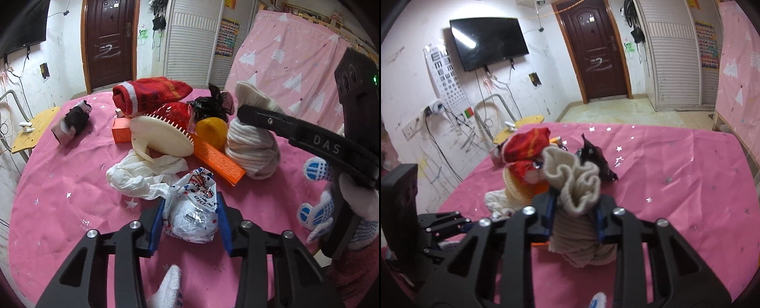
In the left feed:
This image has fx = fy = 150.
Is the dark rolled sock at (73, 121) in front of the cream brush at (161, 137), as seen from the camera?
(1) Yes
(2) No
(2)
How far apart are the crumpled white plastic wrapper at (192, 213) and the cream brush at (161, 137) in real space, point to point?
(1) 7.4cm
(2) 4.9cm
(1)
Is the yellow ball at (212, 131) nearer the camera than the crumpled white plastic wrapper at (192, 213), or is it the reverse?
(1) the yellow ball
(2) the crumpled white plastic wrapper
(2)
What's the distance to the black wrapper at (211, 107) from the camera position?
(1) 19.6cm
(2) 10.8cm
(3) 5.9cm
(1)
Camera distance of the crumpled white tissue at (142, 173)?
(1) 13.1cm
(2) 6.6cm
(1)
